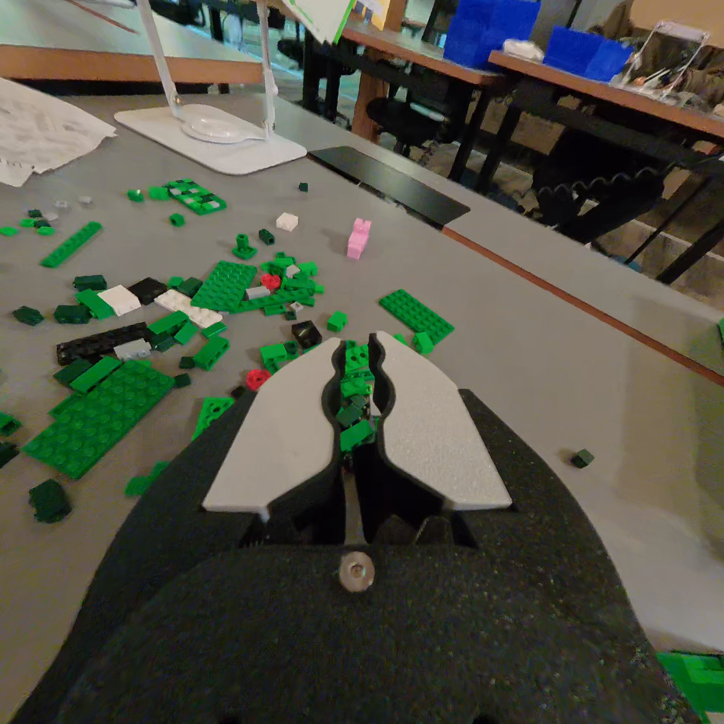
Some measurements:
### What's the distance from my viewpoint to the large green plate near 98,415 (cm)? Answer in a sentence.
It's 16.3 cm away.

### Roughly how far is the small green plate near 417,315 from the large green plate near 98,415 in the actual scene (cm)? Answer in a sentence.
It's about 23.0 cm.

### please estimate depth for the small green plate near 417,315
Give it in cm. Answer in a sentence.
That's 27.1 cm.

